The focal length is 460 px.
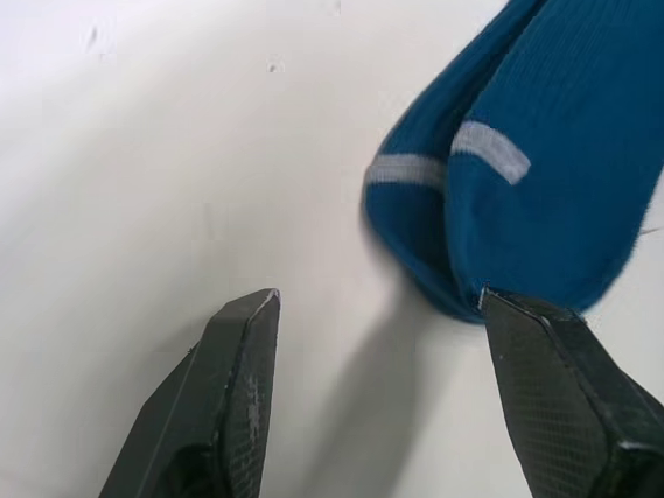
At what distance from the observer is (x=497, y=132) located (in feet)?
0.385

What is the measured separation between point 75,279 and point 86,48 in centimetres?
5.7

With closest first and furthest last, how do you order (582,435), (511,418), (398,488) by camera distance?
1. (582,435)
2. (511,418)
3. (398,488)

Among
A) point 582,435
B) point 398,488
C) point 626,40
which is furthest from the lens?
point 626,40

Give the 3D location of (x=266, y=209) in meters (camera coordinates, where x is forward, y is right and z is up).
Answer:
(0.115, -0.016, 0.010)

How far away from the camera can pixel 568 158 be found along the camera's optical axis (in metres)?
0.129

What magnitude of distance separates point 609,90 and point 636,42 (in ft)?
0.072

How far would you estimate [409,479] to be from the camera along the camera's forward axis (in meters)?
0.108

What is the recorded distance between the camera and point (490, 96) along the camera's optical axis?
119 millimetres

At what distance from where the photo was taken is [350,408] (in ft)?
0.357

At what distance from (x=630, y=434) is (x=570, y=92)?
10.8 centimetres

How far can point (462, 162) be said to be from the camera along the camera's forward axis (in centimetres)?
11.1

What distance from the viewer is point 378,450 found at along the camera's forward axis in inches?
4.26

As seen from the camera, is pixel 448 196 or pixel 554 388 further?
pixel 448 196

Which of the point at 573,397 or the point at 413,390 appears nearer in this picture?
the point at 573,397

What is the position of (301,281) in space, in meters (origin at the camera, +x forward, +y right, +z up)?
(0.113, -0.007, -0.008)

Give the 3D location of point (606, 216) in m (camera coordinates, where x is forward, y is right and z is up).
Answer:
(0.133, 0.081, 0.010)

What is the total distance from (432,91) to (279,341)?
8.4 centimetres

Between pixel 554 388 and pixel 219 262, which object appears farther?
pixel 219 262

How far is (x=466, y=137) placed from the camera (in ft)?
0.372

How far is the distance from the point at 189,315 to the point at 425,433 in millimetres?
64

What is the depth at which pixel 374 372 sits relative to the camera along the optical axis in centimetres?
11.3

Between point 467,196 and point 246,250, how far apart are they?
53mm
